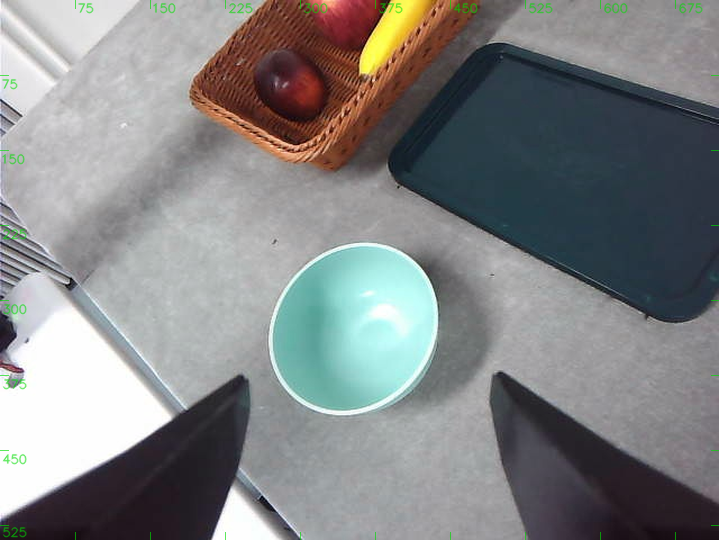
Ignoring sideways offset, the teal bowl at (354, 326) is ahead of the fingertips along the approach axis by 242 millimetres.
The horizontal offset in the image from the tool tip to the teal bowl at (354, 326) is 11 millimetres to the left.
